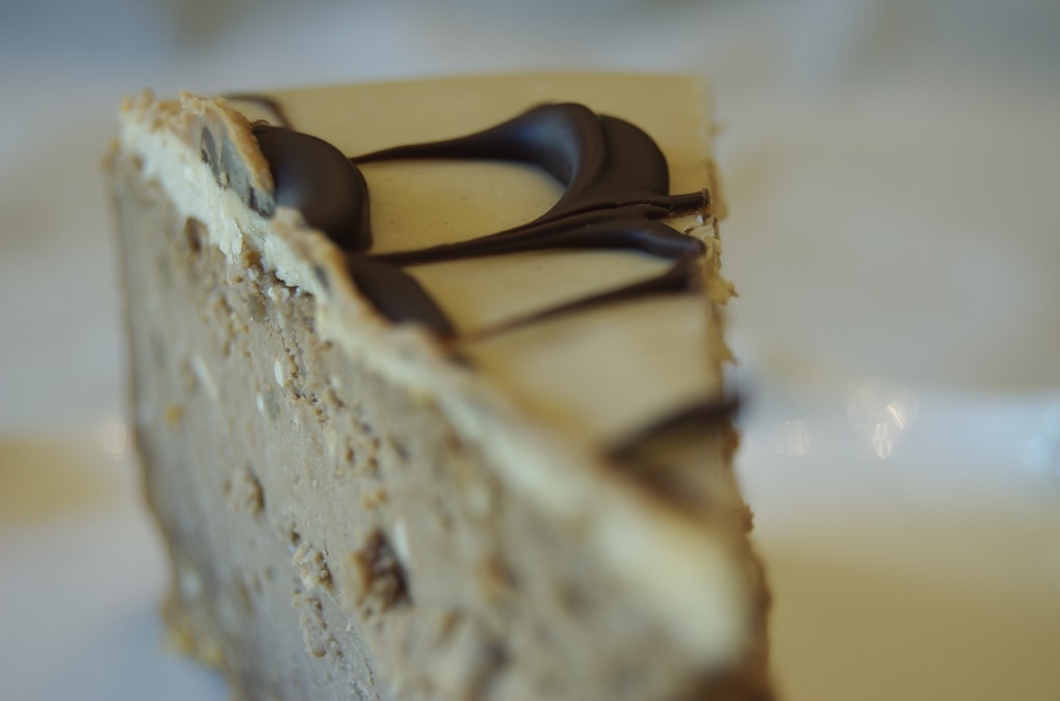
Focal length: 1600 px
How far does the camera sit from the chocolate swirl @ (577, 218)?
15.9 centimetres
